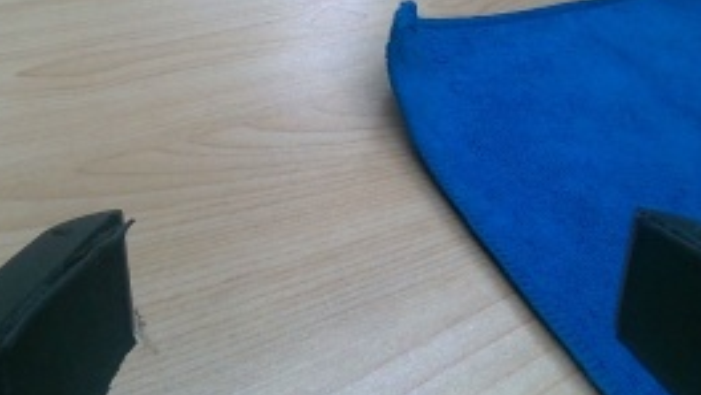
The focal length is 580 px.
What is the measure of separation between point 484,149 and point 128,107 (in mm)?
140

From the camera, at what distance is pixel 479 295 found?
7.63 inches

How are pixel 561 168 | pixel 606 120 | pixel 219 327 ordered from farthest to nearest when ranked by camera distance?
pixel 606 120 → pixel 561 168 → pixel 219 327

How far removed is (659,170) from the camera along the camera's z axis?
249 mm

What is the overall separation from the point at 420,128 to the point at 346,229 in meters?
0.057

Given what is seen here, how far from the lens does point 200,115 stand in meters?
0.219

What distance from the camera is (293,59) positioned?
250 mm

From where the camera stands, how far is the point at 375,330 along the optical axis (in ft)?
0.582

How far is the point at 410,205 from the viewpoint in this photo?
8.35 inches

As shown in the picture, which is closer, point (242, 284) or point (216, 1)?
point (242, 284)

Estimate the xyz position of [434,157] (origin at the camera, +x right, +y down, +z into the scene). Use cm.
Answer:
(3.2, -1.5, 22.4)

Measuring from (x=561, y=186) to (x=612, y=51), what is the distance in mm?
111

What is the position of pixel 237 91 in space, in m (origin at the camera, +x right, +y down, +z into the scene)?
(-0.046, -0.043, 0.231)

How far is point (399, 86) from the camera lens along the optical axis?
238 mm

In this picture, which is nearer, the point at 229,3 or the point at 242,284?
the point at 242,284

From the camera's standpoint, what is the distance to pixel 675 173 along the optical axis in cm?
25.0

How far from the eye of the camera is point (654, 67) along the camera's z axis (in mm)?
300

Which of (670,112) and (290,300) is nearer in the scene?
(290,300)

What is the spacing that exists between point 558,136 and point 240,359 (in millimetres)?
165

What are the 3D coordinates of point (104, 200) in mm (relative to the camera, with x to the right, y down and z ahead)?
(-81, 1, 185)

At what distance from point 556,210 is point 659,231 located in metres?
0.137

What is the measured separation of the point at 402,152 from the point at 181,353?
4.52 inches

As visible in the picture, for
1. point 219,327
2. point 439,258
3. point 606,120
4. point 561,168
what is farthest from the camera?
point 606,120
